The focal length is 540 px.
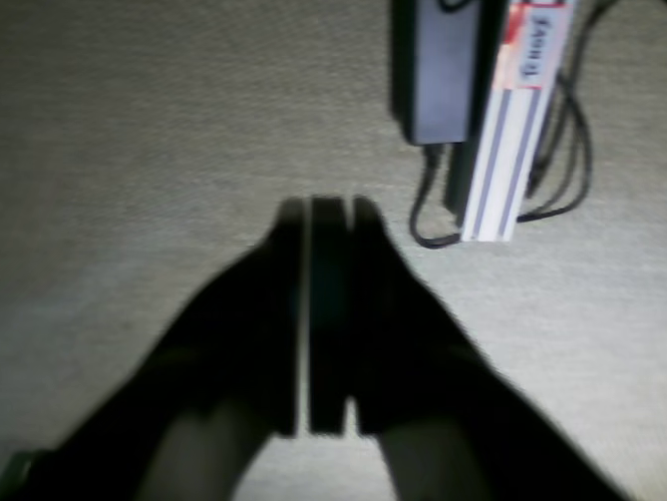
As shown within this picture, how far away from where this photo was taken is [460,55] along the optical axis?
1.896 feet

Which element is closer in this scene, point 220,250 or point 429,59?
point 429,59

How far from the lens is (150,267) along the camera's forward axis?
0.805 m

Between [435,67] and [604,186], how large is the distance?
1.005 feet

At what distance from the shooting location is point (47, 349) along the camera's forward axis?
0.894 metres

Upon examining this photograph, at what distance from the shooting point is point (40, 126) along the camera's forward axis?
0.690 m

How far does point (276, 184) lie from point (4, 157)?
13.99 inches

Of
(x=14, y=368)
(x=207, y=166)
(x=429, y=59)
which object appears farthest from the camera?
(x=14, y=368)

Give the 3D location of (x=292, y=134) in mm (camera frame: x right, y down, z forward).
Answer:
(-52, -144, 693)

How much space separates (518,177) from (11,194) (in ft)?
2.171

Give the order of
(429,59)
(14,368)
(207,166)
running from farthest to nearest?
(14,368) → (207,166) → (429,59)

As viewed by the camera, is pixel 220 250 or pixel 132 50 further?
pixel 220 250

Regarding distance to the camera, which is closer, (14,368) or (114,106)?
(114,106)

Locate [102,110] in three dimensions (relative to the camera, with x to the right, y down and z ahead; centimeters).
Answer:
(-28.6, -17.1, 68.0)

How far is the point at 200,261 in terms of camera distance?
79.7cm

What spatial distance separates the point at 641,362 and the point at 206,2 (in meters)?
0.849

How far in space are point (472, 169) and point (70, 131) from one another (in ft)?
1.640

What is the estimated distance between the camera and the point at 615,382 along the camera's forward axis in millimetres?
922

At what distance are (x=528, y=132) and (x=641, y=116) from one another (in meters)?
0.170

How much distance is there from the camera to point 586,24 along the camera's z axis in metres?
0.618

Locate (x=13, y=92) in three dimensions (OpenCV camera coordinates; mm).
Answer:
(-390, -191, 669)

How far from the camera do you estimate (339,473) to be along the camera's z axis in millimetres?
1059

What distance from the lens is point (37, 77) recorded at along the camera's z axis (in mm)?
659
